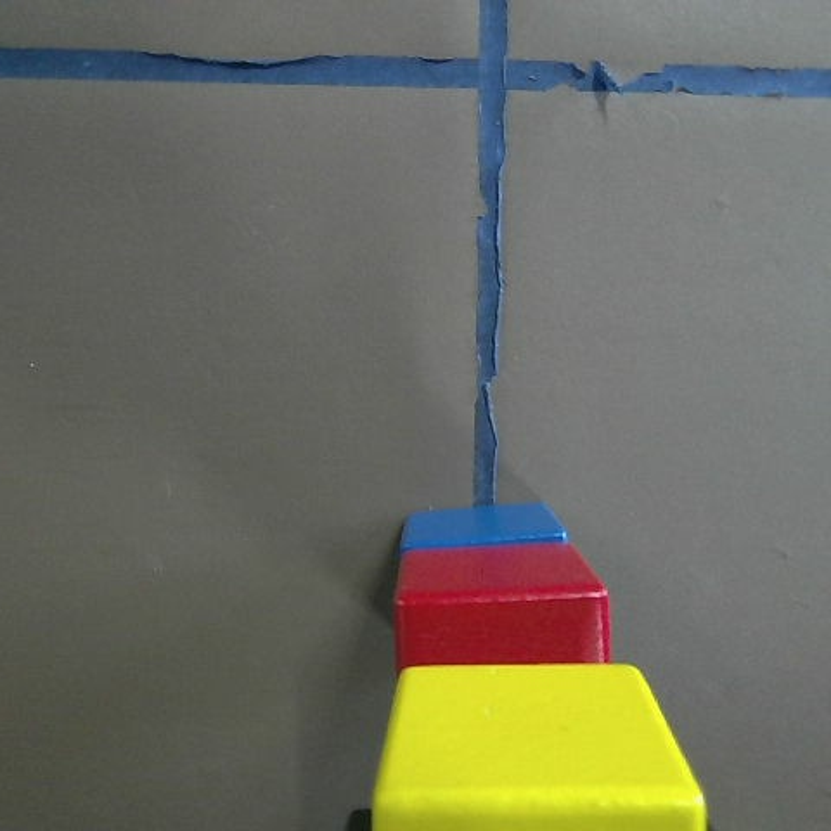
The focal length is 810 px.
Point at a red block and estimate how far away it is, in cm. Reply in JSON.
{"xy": [489, 605], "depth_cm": 19.2}
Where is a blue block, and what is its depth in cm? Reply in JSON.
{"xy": [492, 523], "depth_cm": 25.5}
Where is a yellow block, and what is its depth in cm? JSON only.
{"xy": [534, 745], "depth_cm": 13.5}
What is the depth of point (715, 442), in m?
0.288
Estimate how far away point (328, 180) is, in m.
0.274
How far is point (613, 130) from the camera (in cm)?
27.8
